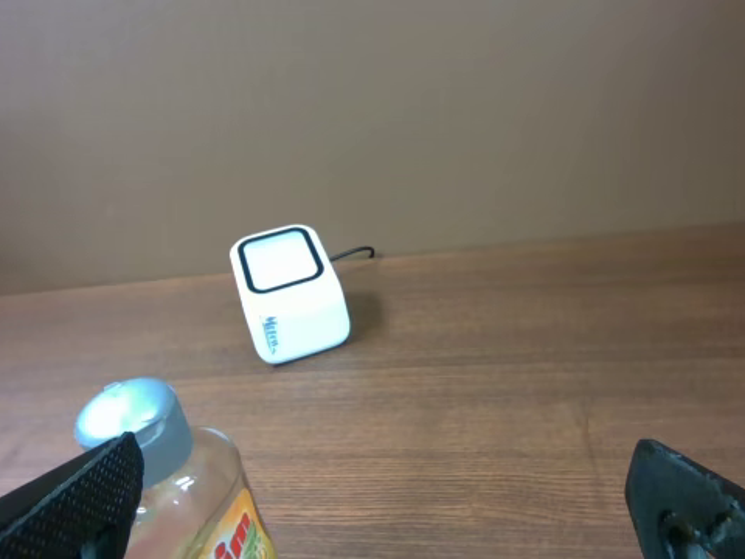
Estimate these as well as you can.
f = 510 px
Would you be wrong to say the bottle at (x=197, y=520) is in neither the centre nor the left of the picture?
yes
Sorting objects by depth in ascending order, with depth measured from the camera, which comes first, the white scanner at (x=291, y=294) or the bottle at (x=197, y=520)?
the bottle
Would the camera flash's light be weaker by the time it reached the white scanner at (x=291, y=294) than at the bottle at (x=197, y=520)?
yes
